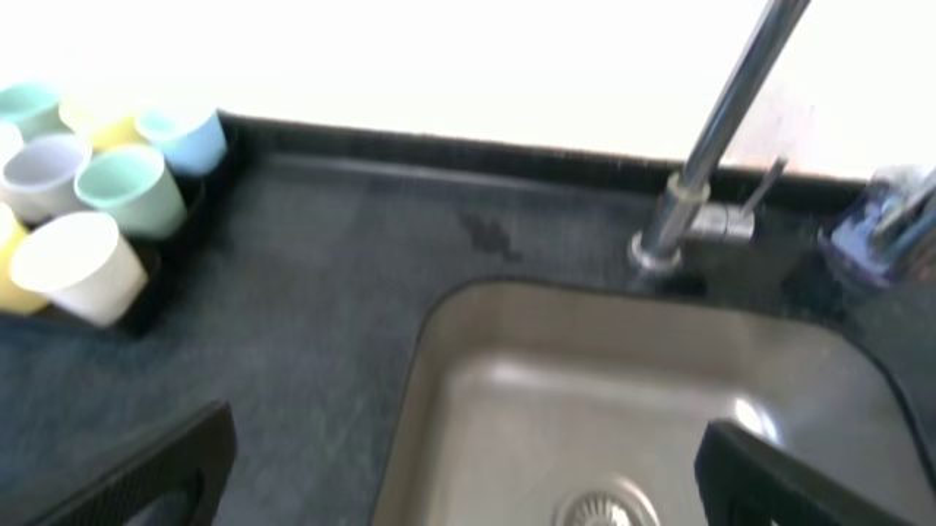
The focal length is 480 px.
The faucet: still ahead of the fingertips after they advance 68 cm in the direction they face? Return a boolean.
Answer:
false
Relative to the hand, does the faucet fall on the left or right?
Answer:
right
